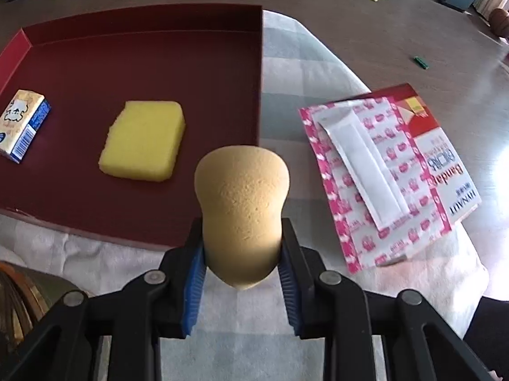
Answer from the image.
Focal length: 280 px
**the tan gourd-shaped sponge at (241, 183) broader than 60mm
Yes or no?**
no

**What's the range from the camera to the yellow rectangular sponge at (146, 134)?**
208mm

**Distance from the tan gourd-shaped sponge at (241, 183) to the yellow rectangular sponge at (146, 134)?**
135mm

